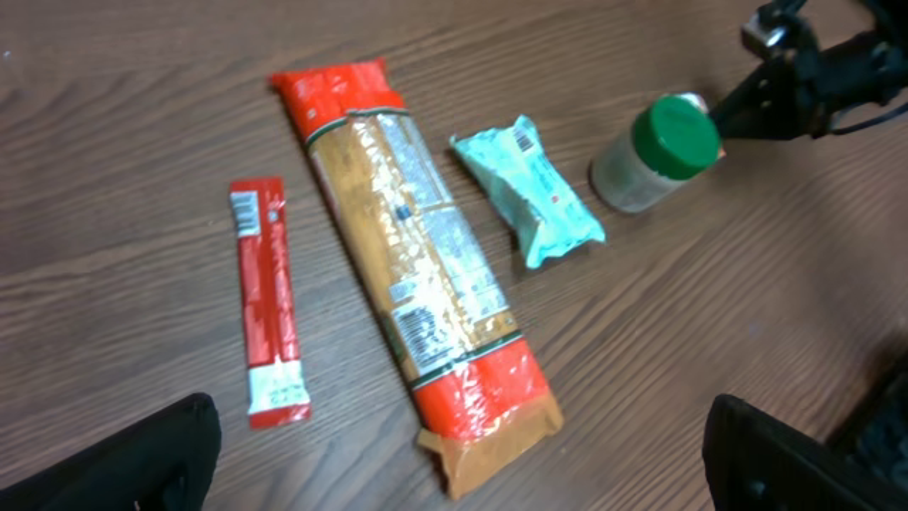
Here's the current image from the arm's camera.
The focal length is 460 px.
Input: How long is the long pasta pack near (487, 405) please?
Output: around 11.6 in
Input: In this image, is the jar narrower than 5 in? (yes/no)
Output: yes
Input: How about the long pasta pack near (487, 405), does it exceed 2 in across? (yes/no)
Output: yes
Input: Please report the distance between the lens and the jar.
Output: around 13.5 in
